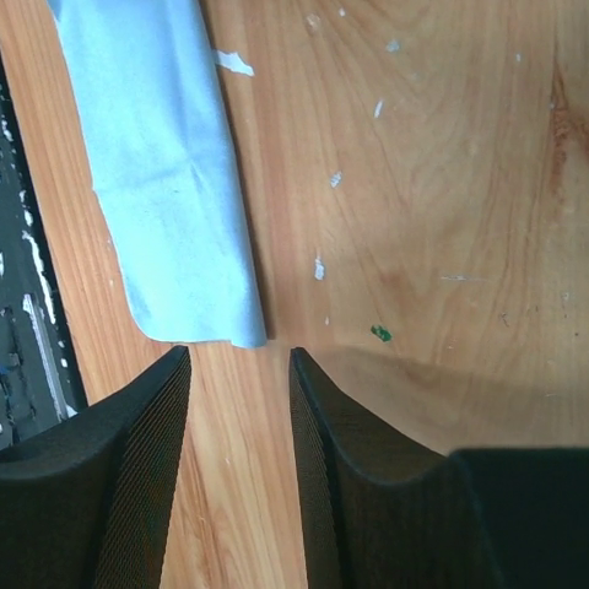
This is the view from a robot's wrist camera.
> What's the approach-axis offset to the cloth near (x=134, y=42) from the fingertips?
about 8.8 centimetres
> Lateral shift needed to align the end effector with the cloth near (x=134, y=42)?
3.4 centimetres left
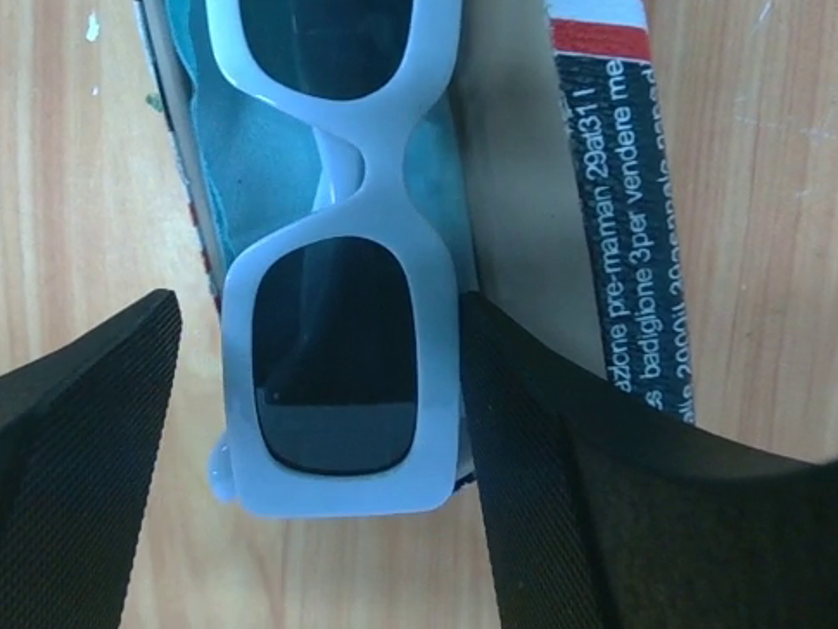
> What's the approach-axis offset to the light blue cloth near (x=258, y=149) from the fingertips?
about 1.9 centimetres
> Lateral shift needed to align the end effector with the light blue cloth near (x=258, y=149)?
1.1 centimetres left
